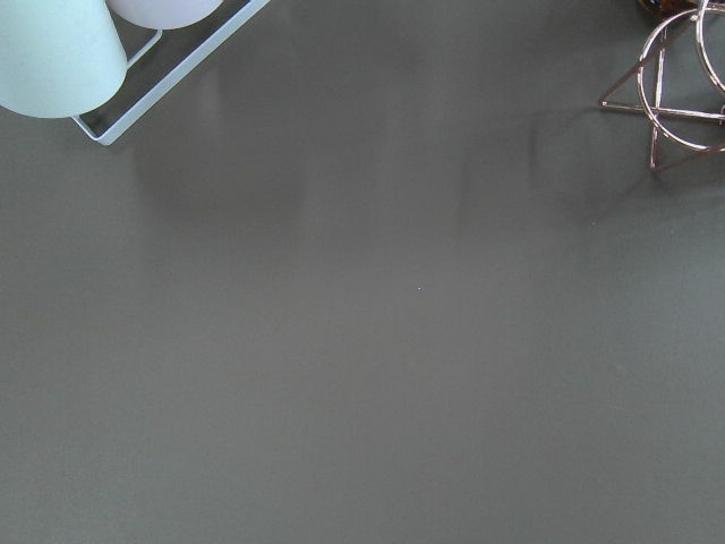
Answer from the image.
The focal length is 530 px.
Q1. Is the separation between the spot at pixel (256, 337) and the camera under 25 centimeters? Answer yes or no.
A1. No.

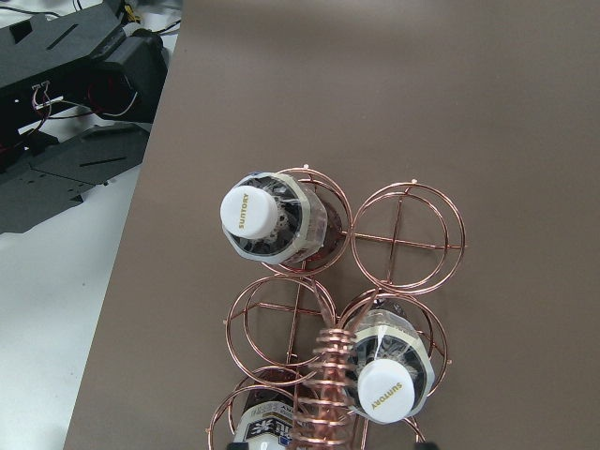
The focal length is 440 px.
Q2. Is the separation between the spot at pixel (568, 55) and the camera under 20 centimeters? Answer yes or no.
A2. No.

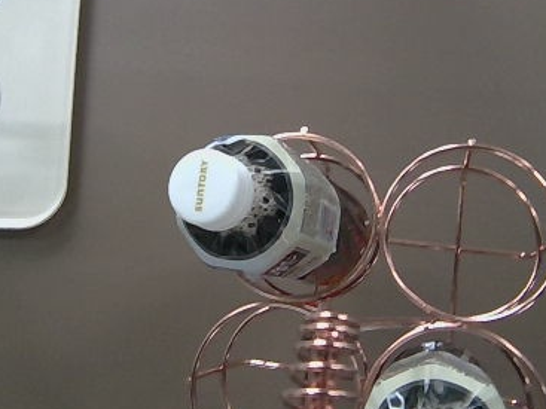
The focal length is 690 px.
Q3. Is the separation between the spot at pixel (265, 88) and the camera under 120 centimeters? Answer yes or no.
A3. Yes.

